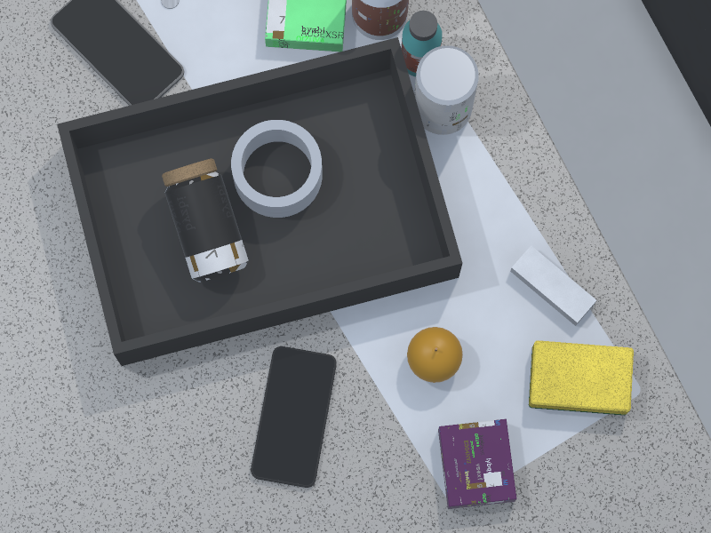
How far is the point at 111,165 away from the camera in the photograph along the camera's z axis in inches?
89.09

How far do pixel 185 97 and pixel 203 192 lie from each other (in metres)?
0.111

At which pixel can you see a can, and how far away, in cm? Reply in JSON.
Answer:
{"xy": [445, 89], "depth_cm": 215.9}

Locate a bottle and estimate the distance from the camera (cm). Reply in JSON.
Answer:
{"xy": [419, 38], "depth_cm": 217.9}

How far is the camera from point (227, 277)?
7.337 ft

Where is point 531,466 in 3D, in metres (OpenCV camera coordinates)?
(0.189, 0.215, 2.197)

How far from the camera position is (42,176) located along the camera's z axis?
2263 millimetres

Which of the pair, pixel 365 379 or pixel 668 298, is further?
pixel 668 298

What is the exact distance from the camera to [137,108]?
7.224ft

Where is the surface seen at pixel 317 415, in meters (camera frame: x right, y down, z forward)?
(-0.041, 0.160, 2.200)

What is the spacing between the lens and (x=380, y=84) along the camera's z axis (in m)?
2.284

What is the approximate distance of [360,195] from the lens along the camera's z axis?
2.257 meters

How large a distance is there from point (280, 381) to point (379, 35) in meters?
0.404

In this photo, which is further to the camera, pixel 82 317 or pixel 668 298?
pixel 668 298

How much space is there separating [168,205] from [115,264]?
0.287ft

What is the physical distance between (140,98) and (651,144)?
0.954 m

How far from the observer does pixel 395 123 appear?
7.461ft

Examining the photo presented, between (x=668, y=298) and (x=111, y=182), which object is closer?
(x=111, y=182)

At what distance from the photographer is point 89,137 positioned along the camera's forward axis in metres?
2.237
